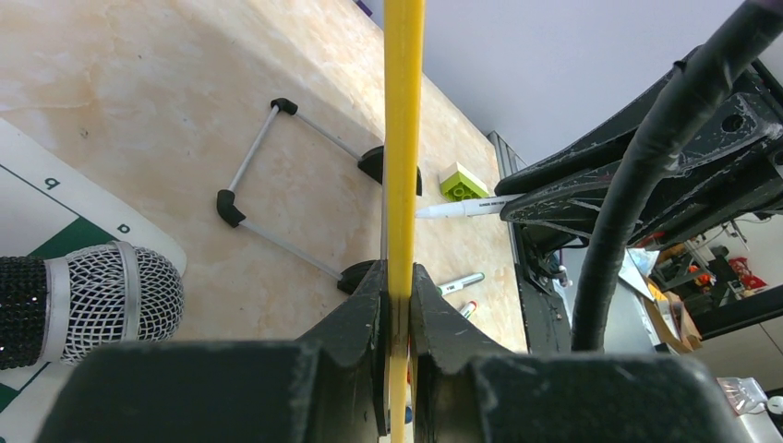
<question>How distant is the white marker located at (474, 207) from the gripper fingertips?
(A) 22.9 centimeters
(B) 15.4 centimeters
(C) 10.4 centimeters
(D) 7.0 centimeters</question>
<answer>C</answer>
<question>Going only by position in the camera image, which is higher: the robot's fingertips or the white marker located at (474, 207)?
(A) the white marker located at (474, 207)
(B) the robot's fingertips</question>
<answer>A</answer>
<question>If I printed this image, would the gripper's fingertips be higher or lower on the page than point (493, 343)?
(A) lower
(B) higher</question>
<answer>B</answer>
